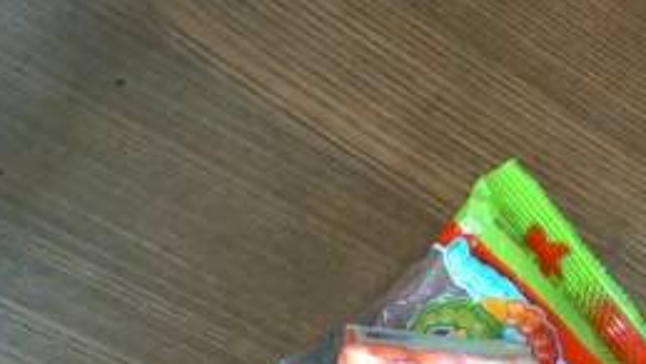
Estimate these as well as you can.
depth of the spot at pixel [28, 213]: 0.248 m
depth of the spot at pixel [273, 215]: 0.254 m
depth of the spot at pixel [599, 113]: 0.263 m
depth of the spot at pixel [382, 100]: 0.257 m
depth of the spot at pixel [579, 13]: 0.262 m
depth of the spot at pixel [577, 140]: 0.262 m
